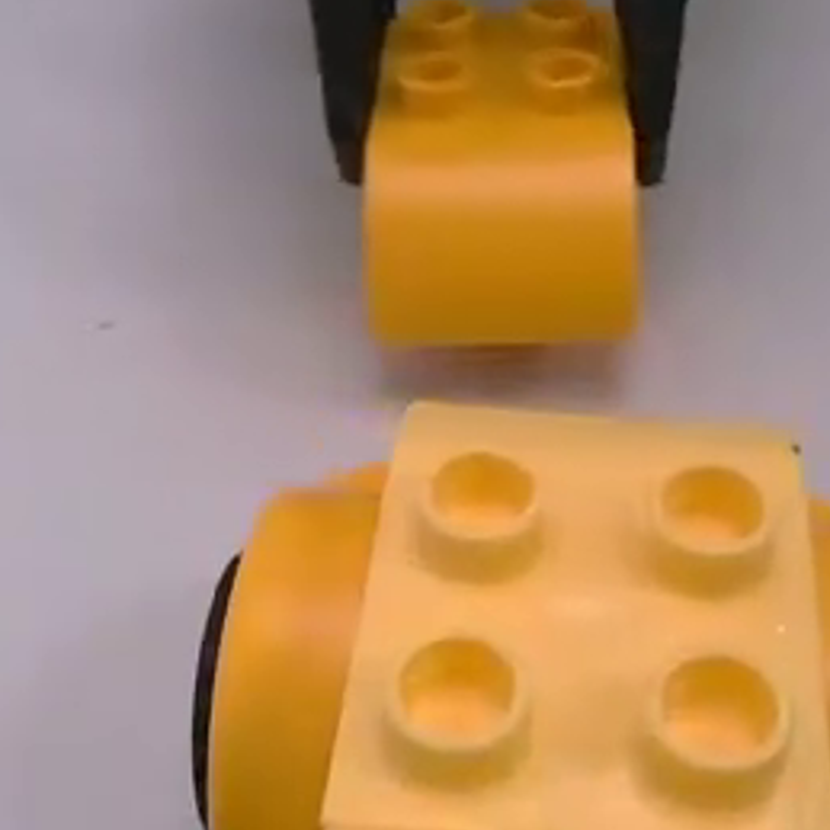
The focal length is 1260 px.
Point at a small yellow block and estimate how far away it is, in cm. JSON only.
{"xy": [501, 190], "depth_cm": 14.5}
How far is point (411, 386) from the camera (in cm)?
16.1
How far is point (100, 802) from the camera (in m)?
0.121
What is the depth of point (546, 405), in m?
0.159
